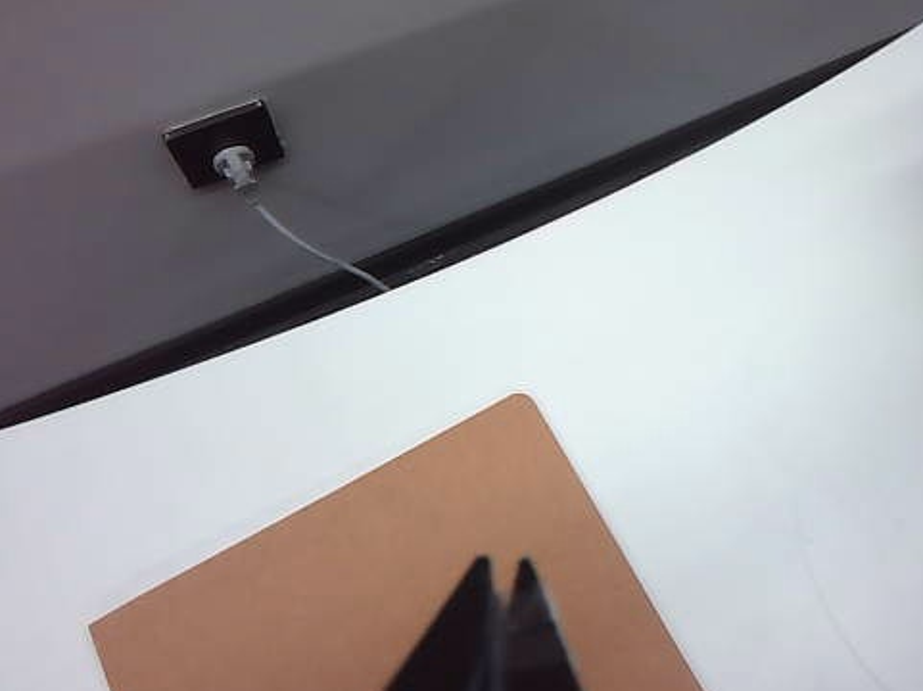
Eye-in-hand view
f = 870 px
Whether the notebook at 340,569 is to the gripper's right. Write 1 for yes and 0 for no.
0
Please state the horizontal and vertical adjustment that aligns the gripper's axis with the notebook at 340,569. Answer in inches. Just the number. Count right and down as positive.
-3.4, 7.6
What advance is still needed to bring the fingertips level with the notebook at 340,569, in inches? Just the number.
6.6
